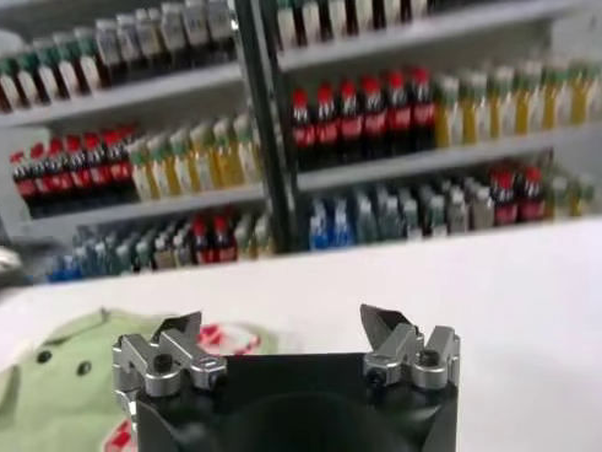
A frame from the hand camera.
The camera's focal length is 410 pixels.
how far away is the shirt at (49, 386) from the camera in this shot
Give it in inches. 15.6 in
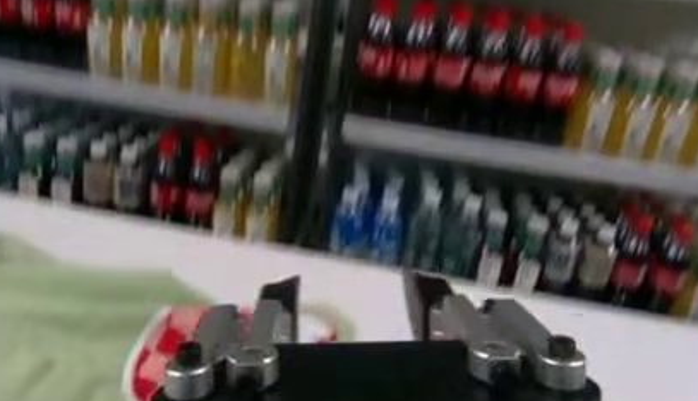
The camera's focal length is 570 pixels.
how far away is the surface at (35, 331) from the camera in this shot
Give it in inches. 11.8 in
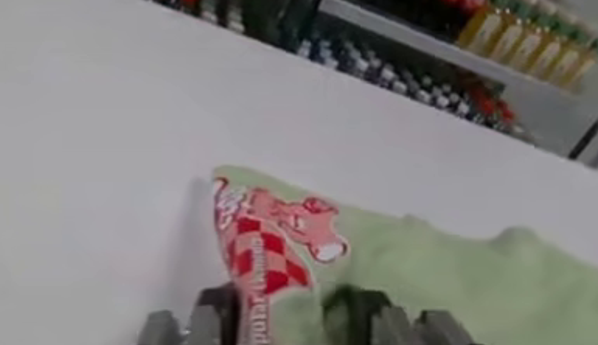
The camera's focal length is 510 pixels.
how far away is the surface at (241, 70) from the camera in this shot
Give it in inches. 18.0 in
